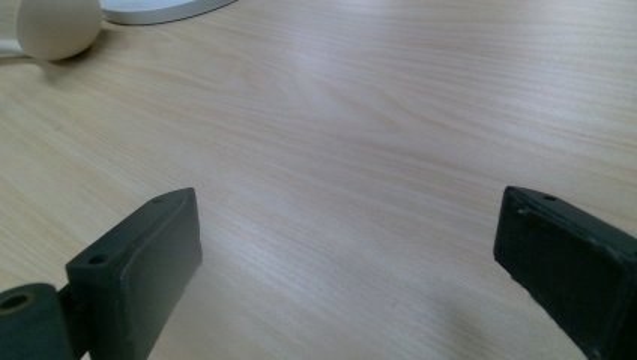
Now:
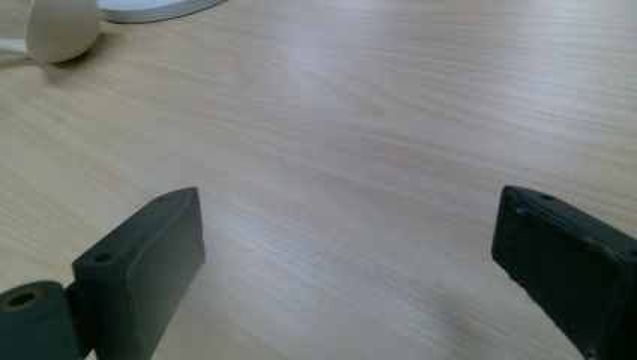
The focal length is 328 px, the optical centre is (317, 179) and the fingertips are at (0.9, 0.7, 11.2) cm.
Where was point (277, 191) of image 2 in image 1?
[285, 213]
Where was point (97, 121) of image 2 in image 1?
[96, 129]
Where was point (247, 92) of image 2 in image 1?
[254, 102]
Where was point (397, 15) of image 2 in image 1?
[410, 21]
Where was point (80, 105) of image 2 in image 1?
[80, 112]
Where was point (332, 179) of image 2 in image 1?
[344, 201]
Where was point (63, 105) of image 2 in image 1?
[63, 111]
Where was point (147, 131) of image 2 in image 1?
[149, 142]
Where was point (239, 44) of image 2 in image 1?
[247, 49]
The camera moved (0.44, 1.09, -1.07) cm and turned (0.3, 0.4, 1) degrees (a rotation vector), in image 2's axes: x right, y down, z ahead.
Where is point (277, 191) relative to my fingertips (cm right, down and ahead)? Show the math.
Same point in image 1: (285, 213)
Lens distortion: small
Without the rotation = (285, 213) rotated by (-0.3, -0.4, -1) degrees = (283, 215)
Shift in y = 215 - 191 = 24 px
Pixels from centre = 215 - 179 = 36 px
Depth = (focal length * move down - pixels from centre * move ahead) / shift = (328 * 1.09 - 36 * (-1.07)) / 24 = (357.52 - (-38.52)) / 24 = 396.04 / 24 = 16.5 cm
Right of the camera = (x - centre x) * depth / focal length = (277 - 317) * 16.5 / 328 = -2.0 cm
Down from the camera = (y - centre y) * depth / focal length = (191 - 179) * 16.5 / 328 = 0.6 cm
From the fingertips = (right, down, depth) - fingertips = (-2.0, 0.6, 16.5) - (0.9, 0.7, 11.2) = (-2.9, -0.1, 5.3) cm
Between the fingers? no
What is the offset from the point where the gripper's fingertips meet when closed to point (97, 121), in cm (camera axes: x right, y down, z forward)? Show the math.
Same point in image 1: (96, 129)
Lens distortion: small, but the parallax is too slight for a reliable depth
Depth by eye ~ 22.0 cm
Right of the camera ~ -15.0 cm
Down from the camera ~ -4.0 cm
From the fingertips = (right, down, depth) - fingertips = (-15.0, -4.0, 22.0) - (0.9, 0.7, 11.2) = (-15.9, -4.7, 10.8) cm
Between the fingers? no
